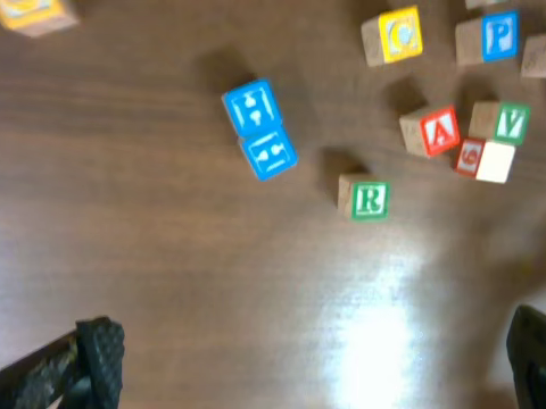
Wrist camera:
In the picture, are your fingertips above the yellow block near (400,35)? no
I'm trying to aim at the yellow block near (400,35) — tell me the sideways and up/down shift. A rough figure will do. 69 mm right, then 66 mm up
